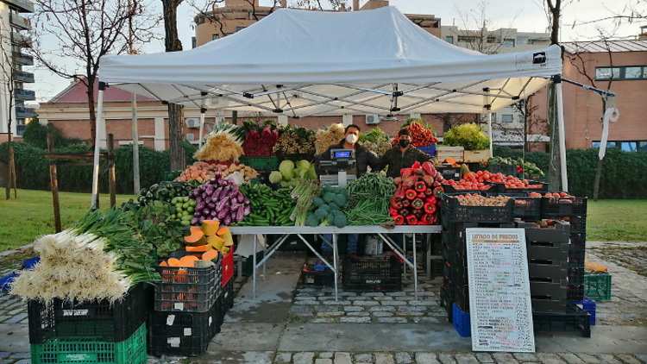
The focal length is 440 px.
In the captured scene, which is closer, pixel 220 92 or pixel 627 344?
pixel 627 344

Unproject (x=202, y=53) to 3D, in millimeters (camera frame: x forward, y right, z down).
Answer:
(6059, -1668, -1774)

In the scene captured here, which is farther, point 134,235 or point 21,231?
point 21,231

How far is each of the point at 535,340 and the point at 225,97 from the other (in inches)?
237

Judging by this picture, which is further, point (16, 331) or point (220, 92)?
point (220, 92)

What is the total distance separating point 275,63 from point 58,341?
3.77 m

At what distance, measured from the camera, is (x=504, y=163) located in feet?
26.1

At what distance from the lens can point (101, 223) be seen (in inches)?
161

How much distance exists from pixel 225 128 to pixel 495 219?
5345 mm

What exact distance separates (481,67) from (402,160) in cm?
229

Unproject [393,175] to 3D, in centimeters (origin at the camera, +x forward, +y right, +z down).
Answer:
(738, 118, -11)

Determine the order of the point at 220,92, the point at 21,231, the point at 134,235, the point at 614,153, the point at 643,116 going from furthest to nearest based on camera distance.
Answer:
the point at 643,116 > the point at 614,153 > the point at 21,231 > the point at 220,92 > the point at 134,235

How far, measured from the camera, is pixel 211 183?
19.7 ft

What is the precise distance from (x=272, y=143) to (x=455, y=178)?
11.1 ft

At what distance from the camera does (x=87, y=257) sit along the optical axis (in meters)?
3.56

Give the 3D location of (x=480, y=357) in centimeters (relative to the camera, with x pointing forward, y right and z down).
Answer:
(416, 149, 166)

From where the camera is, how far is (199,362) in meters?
4.11

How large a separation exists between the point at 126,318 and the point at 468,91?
22.1 feet

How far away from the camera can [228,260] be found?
5414 millimetres

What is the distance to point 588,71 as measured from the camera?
2517 cm

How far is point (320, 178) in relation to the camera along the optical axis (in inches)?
256

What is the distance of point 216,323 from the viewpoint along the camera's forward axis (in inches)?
186

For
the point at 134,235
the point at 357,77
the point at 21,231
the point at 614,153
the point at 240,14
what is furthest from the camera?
the point at 240,14
